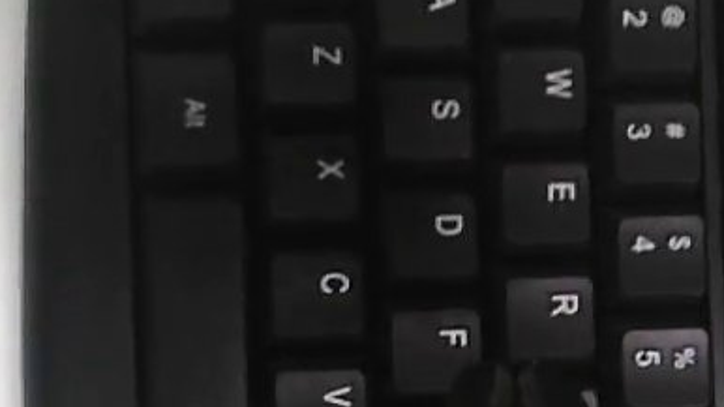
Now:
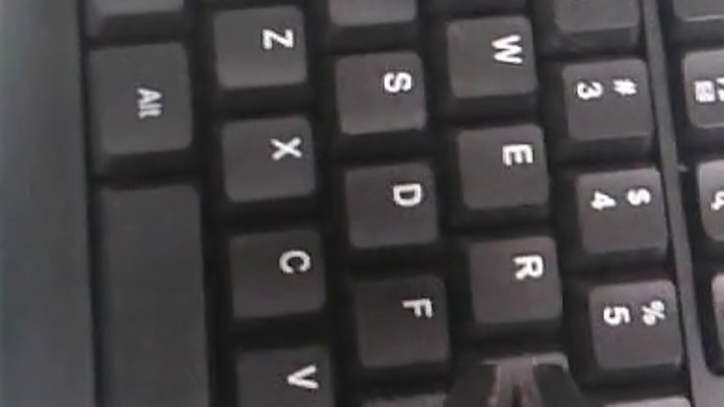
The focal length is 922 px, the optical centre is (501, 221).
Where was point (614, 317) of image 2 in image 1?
[645, 360]
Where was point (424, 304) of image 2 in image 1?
[460, 334]
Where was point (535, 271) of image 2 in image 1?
[571, 309]
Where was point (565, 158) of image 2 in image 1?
[609, 198]
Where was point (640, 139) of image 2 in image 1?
[686, 184]
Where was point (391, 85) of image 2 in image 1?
[439, 112]
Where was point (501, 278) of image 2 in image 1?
[537, 315]
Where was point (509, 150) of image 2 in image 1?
[553, 187]
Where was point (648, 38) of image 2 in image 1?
[703, 79]
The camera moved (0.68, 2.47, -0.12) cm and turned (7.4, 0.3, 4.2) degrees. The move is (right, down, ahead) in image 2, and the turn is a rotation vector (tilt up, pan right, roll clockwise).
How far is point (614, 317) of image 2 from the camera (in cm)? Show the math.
In image 1: (645, 360)
Lens distortion: small
Corrected for the turn = (645, 360) rotated by (-7.4, -0.3, -4.2) degrees = (658, 473)
Parallax in y = 473 − 317 = 156 px
Pixels from centre = 473 − 221 = 252 px
Depth = (focal length × move down − pixels from centre × move ahead) ÷ parallax = (922 × 2.47 − 252 × (-0.12)) ÷ 156 = (2277.34 − (-30.24)) ÷ 156 = 2307.58 ÷ 156 = 14.8 cm
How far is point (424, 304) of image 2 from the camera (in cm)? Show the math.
In image 1: (460, 334)
Lens distortion: small
Corrected for the turn = (460, 334) rotated by (-7.4, -0.3, -4.2) degrees = (467, 460)
Parallax in y = 460 − 304 = 156 px
Pixels from centre = 460 − 221 = 239 px
Depth = (focal length × move down − pixels from centre × move ahead) ÷ parallax = (922 × 2.47 − 239 × (-0.12)) ÷ 156 = (2277.34 − (-28.68)) ÷ 156 = 2306.02 ÷ 156 = 14.8 cm
